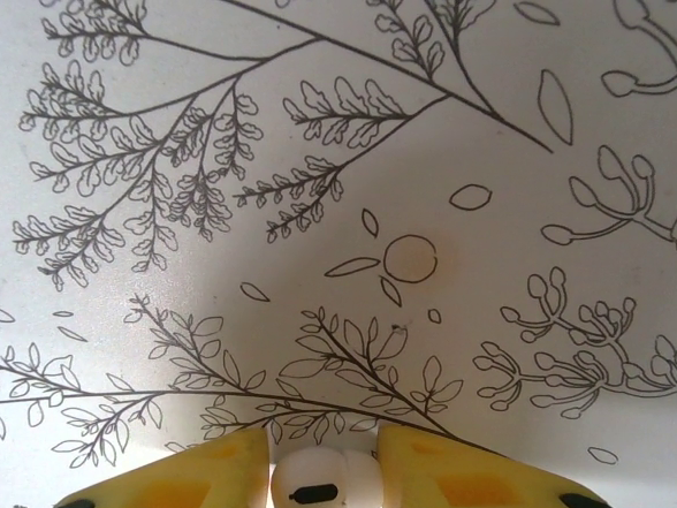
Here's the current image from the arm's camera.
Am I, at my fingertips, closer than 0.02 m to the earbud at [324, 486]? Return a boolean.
true
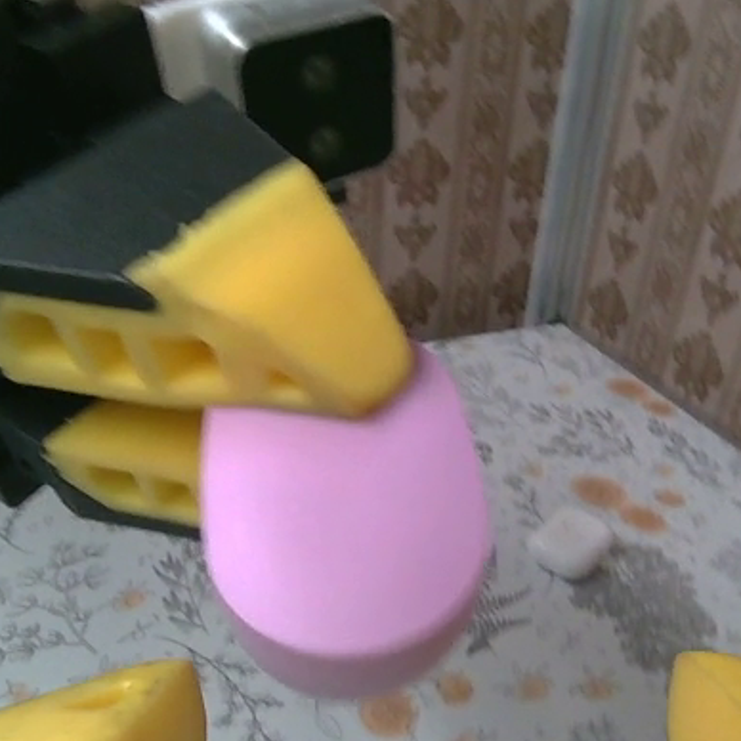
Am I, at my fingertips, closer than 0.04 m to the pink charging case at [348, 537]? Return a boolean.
true
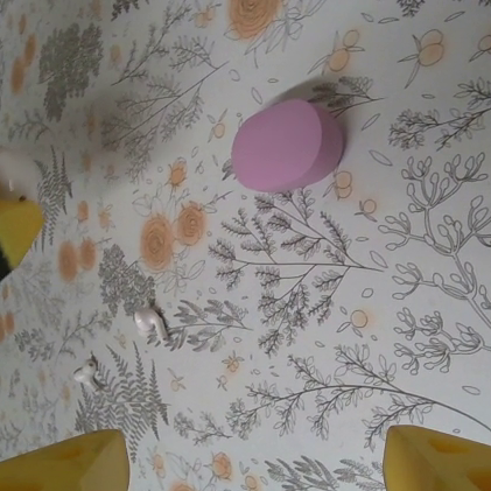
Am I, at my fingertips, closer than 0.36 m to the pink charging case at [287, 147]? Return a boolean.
true
